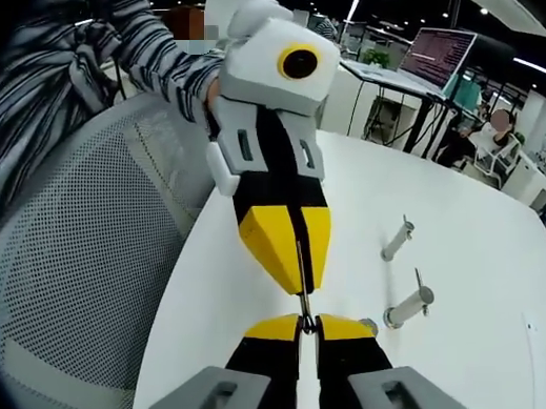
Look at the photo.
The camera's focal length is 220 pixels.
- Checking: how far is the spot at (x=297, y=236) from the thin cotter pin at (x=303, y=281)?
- 1.0 in
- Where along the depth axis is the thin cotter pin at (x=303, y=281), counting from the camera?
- 4.3 in
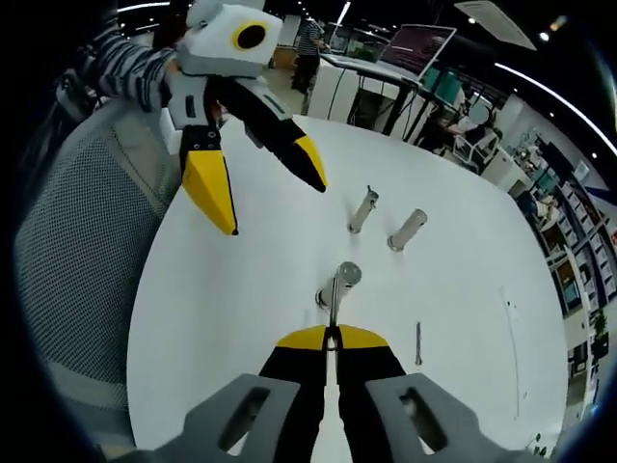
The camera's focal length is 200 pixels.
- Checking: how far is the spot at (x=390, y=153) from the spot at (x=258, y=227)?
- 14.1 in
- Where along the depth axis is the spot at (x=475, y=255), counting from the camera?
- 12.1 in
